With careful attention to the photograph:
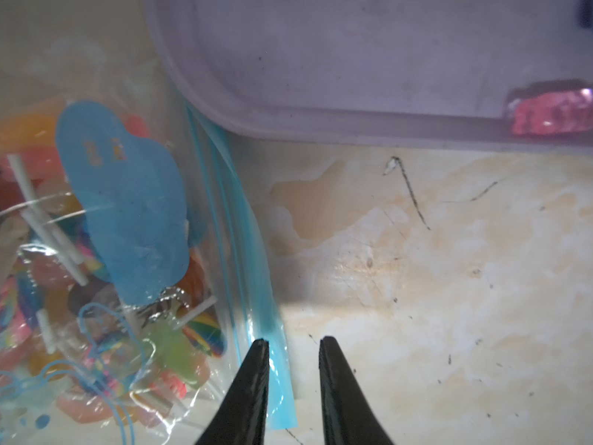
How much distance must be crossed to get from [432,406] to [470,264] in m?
0.084

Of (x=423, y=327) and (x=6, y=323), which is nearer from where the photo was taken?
(x=6, y=323)

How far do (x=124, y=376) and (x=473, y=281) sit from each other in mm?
158

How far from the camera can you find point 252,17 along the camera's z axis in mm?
78

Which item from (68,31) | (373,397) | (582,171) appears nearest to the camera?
(68,31)

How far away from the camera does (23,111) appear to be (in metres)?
0.081

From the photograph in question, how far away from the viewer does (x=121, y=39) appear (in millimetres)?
78

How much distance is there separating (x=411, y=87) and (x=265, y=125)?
5.4cm

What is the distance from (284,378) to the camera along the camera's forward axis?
123mm

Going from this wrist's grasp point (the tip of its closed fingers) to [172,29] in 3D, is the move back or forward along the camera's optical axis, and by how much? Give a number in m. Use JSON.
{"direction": "back", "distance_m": 0.021}

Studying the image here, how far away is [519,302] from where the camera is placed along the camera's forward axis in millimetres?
126

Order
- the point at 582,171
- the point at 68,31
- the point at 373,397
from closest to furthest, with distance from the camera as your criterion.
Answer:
the point at 68,31 < the point at 582,171 < the point at 373,397

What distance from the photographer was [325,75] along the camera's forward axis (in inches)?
3.34

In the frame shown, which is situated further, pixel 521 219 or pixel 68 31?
pixel 521 219

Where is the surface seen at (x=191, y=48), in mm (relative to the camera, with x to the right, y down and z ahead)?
(-34, -53, 78)

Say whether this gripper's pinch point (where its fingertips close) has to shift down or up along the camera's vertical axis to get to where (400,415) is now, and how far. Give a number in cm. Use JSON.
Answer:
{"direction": "down", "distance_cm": 5.4}

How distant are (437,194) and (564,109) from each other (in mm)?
49

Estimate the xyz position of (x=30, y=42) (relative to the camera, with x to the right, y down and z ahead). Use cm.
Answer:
(-8.6, -5.4, 7.6)

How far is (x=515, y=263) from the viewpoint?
0.390 ft

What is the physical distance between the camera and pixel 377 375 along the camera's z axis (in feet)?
0.440

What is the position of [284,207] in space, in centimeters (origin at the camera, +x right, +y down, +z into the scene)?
(-0.5, -0.6, 10.1)

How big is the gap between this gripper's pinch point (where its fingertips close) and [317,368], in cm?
4.1

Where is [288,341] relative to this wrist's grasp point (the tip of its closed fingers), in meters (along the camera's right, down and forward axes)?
(-0.001, 0.006, 0.025)

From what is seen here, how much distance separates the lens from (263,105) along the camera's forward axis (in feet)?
0.282

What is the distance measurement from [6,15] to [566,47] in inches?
7.34

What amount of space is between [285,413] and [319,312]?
55 mm
